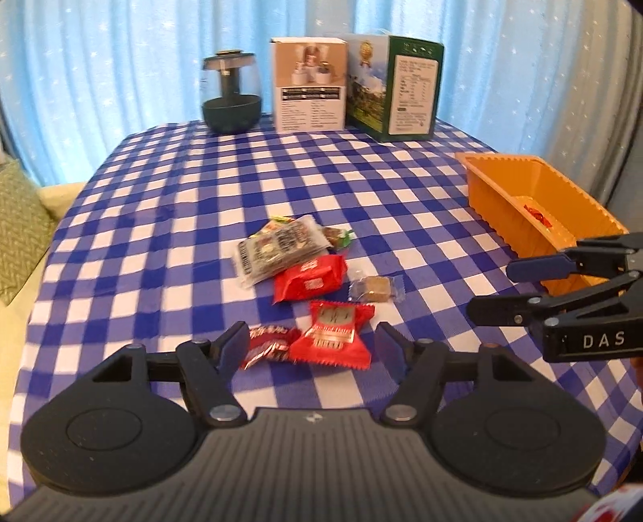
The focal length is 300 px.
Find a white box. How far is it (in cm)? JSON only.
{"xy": [310, 84], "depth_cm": 49.7}
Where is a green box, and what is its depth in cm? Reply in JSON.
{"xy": [396, 86], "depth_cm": 45.5}
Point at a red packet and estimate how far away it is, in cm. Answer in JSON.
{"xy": [310, 279], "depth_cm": 23.8}
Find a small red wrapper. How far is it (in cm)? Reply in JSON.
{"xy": [267, 347], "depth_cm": 20.0}
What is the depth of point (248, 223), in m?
0.331
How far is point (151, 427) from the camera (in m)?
0.050
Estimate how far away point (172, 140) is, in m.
0.541
